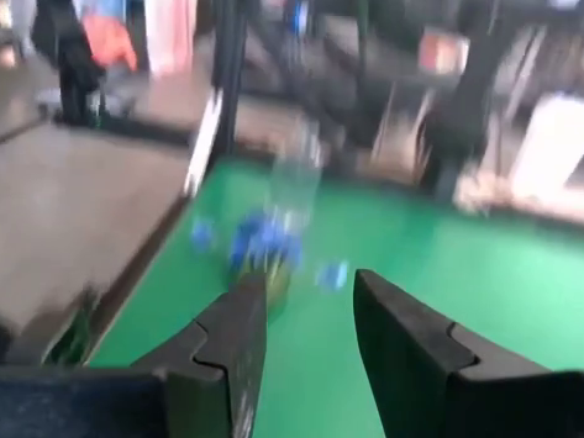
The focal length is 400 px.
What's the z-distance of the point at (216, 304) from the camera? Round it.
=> Close to 8 centimeters.
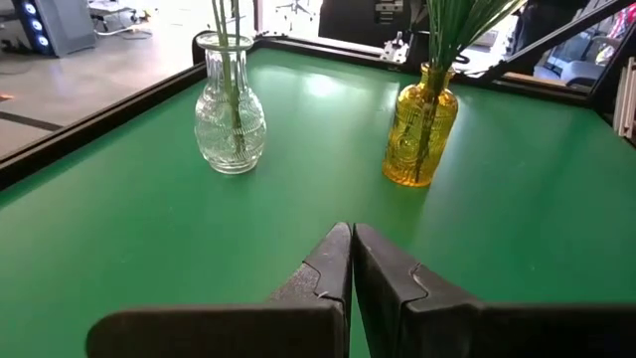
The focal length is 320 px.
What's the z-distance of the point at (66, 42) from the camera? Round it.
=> Close to 274 centimeters.
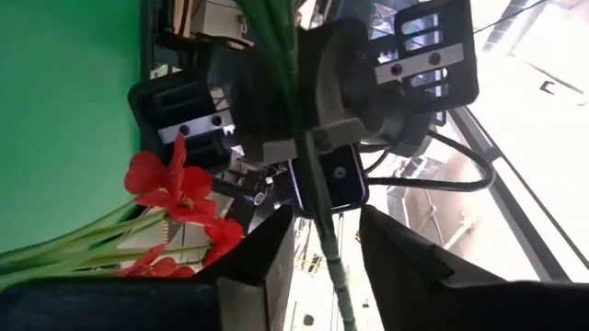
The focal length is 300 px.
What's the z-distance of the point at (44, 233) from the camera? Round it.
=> Close to 43 centimeters.
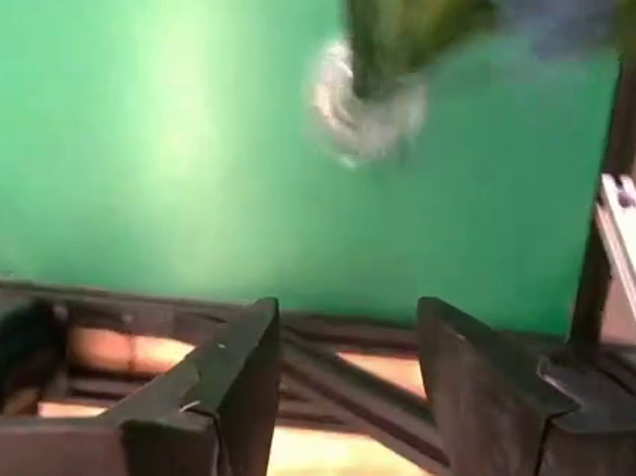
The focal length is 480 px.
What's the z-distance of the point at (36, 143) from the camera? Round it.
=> Close to 29 centimeters.
